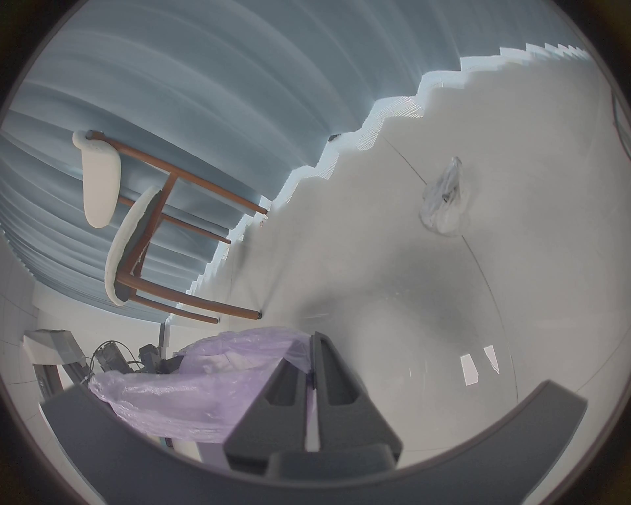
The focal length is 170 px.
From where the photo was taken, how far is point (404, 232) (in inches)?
11.61

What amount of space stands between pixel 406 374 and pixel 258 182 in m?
0.659

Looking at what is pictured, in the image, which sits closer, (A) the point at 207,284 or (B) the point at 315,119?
(B) the point at 315,119

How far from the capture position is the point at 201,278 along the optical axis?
42.26 inches

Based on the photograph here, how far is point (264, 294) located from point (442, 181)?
0.533 meters

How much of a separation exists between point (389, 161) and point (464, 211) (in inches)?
8.46

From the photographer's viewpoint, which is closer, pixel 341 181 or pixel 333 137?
pixel 341 181

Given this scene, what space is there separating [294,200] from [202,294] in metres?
0.908

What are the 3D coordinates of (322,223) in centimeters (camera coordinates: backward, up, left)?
(-44.9, 7.7, -1.9)

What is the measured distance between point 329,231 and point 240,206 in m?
0.423

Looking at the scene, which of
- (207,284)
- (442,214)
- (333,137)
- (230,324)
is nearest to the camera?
(442,214)

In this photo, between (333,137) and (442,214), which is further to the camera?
(333,137)

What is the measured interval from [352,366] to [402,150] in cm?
47.8

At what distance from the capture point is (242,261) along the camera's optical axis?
70.8cm

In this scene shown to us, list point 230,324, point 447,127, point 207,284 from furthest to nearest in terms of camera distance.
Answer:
point 207,284 > point 230,324 > point 447,127

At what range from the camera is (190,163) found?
47.0 cm

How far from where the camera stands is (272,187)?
0.601 m

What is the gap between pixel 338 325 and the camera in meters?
0.330

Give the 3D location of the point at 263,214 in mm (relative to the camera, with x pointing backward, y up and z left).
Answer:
(-711, 164, 224)

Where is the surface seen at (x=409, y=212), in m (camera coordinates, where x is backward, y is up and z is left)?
(-0.297, 0.078, -0.182)

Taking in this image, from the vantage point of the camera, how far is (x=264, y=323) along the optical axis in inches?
19.06

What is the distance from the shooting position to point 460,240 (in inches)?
8.75

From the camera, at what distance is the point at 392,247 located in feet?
0.995
